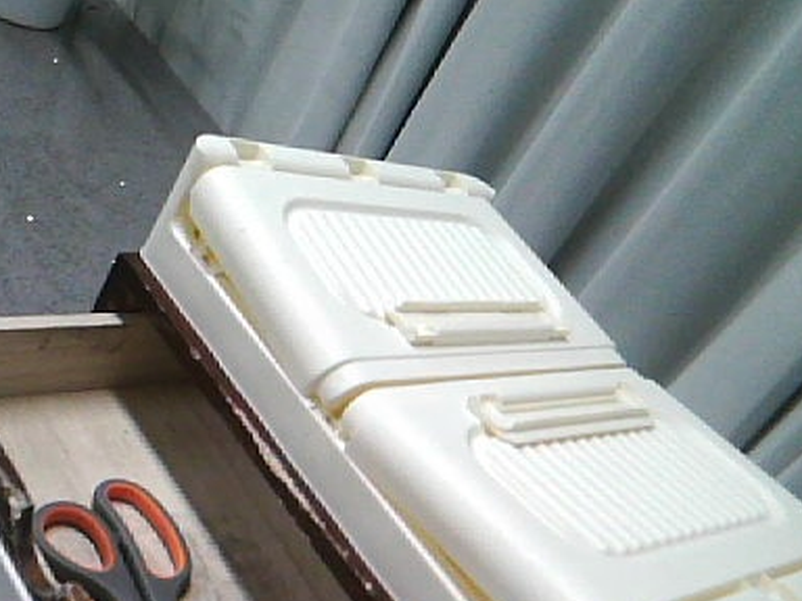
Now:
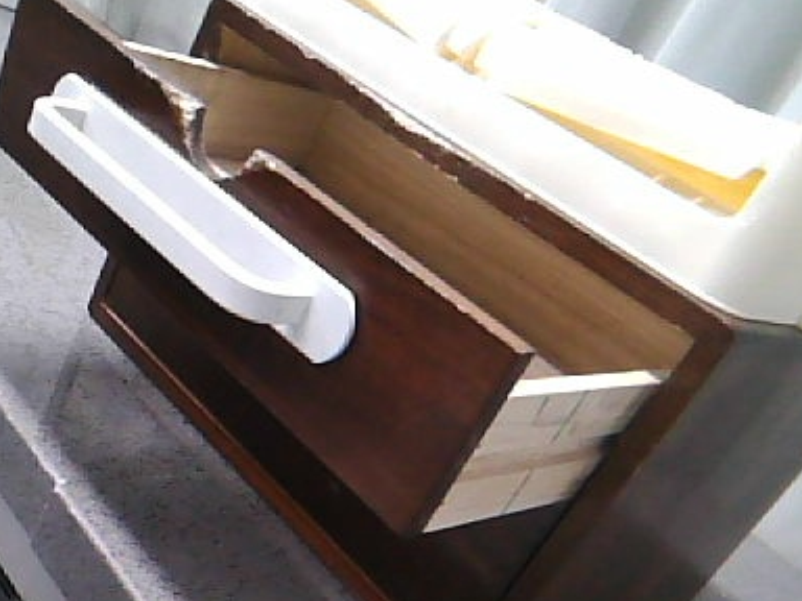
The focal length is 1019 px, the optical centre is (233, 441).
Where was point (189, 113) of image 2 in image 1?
[16, 512]
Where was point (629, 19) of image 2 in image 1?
[640, 134]
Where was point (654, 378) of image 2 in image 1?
out of view
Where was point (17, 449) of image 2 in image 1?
out of view
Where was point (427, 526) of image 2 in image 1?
out of view
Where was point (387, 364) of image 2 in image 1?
out of view
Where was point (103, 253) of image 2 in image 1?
hidden
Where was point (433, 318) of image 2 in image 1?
out of view
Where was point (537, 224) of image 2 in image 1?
out of view
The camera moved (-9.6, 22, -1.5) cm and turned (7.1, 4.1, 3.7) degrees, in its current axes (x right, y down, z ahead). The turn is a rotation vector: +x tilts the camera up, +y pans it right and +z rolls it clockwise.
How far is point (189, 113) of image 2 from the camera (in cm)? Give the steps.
In image 1: (16, 512)
Lens distortion: small
With the camera's turn undone = (16, 512) rotated by (-7.1, -4.1, -3.7) degrees = (-57, 660)
Shift in y = 660 - 113 = 547 px
Pixels from centre = 660 - 441 = 219 px
Depth = (focal length × move down - pixels from centre × move ahead) / shift = (1019 × 22 - 219 × (-1.5)) / 547 = (22418 - (-328.5)) / 547 = 22746.5 / 547 = 41.6 cm
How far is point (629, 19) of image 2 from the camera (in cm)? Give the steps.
In image 1: (640, 134)
Lens distortion: small
With the camera's turn undone = (640, 134) rotated by (-7.1, -4.1, -3.7) degrees = (532, 251)
Shift in y = 251 - 19 = 232 px
Pixels from centre = 251 - 441 = -190 px
Depth = (focal length × move down - pixels from centre × move ahead) / shift = (1019 × 22 - (-190) × (-1.5)) / 232 = (22418 - 285) / 232 = 22133 / 232 = 95.4 cm
